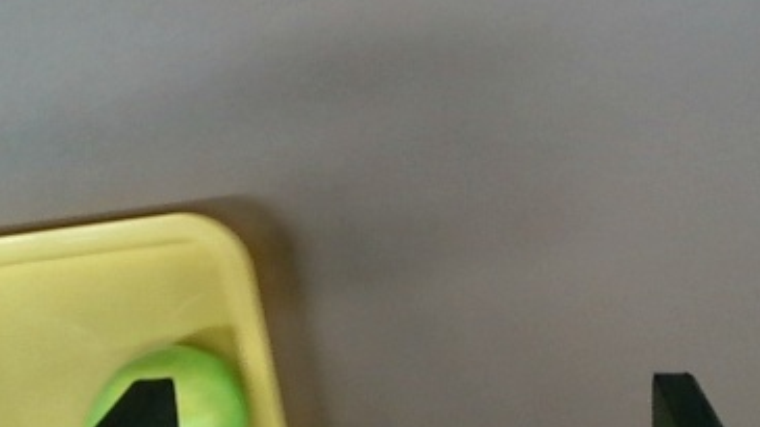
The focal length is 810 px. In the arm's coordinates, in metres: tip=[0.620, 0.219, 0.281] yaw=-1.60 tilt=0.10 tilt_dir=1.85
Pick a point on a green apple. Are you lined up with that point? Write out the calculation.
Green apple: pixel (211, 415)
Where the gripper would land: (495, 130)
Gap right in the image: about -0.145 m
Gap up in the image: about -0.140 m
Image right, in the arm's axes = (cos(yaw), sin(yaw)) = (cos(-1.60), sin(-1.60)) = (-0.029, -1.000)
Image up, in the arm's axes = (-sin(yaw), cos(yaw)) = (1.000, -0.029)
Move = gap right * image right + gap up * image up = -0.145 * (-0.029, -1.000) + (-0.140) * (1.000, -0.029) = (-0.136, 0.149) m
Goal = tip + move = (0.620, 0.219) + (-0.136, 0.149) = (0.484, 0.368) m
Distance to move = sqrt((-0.136)^2 + 0.149^2) = 0.202 m
Lined up (within 0.02 m)? 0.202 >= 0.02, so no
